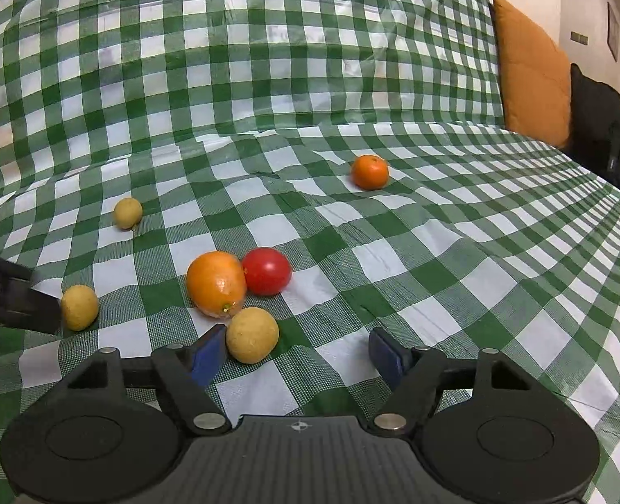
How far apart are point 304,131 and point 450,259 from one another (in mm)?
248

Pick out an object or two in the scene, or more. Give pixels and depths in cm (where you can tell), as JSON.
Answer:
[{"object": "orange cushion", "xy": [535, 68]}, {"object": "yellow-brown round fruit", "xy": [253, 335], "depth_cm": 13.6}, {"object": "green checked cloth", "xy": [426, 273], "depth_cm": 19.8}, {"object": "large orange", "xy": [216, 283], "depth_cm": 15.9}, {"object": "small mandarin", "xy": [369, 172], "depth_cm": 28.7}, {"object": "red tomato", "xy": [267, 271], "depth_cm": 17.5}]

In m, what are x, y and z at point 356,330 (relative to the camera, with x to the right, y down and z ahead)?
(0.025, 0.042, 0.161)

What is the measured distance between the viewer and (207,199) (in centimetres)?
25.3

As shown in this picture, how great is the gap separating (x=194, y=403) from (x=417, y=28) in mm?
656

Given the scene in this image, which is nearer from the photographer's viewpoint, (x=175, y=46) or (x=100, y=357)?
(x=100, y=357)

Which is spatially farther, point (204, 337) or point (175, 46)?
point (175, 46)

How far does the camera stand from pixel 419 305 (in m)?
0.176

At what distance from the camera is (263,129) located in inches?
16.28

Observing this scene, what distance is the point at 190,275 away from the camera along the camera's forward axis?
0.165m

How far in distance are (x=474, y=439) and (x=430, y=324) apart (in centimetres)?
12.5

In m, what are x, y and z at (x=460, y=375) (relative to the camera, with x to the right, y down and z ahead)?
(0.045, 0.037, 0.079)

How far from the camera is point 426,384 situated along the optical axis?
7.0cm

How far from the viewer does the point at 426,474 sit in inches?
1.56

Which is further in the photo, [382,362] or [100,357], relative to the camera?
[382,362]

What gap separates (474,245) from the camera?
0.715ft

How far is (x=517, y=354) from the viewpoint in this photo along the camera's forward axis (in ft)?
0.476

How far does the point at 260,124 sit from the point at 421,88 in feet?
1.070
